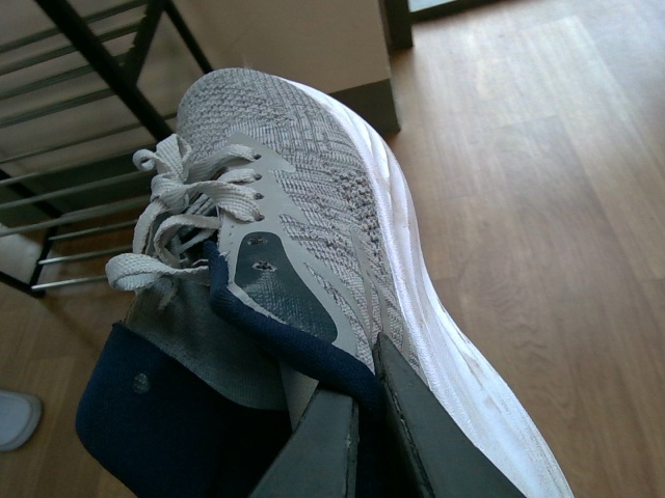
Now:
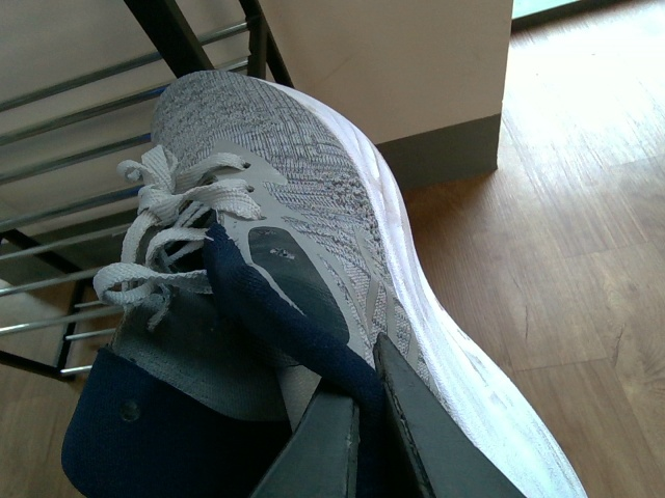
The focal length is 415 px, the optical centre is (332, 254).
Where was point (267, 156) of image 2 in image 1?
[278, 148]
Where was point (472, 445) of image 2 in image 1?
on the gripper
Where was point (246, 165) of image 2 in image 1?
[257, 156]
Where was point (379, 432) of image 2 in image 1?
on the gripper
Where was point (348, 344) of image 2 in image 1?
on the gripper
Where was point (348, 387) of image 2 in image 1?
on the gripper
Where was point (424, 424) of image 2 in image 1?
on the gripper
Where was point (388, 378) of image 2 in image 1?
on the gripper
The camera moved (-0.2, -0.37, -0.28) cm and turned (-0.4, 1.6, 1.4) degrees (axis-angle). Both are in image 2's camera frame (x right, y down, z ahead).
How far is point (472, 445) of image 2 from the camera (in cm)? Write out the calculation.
Same point in image 1: it moves with the camera, so can't triangulate
Depth by eye ≈ 6.5 cm
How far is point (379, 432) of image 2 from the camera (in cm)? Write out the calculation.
Same point in image 1: it moves with the camera, so can't triangulate
Depth by eye ≈ 7.7 cm
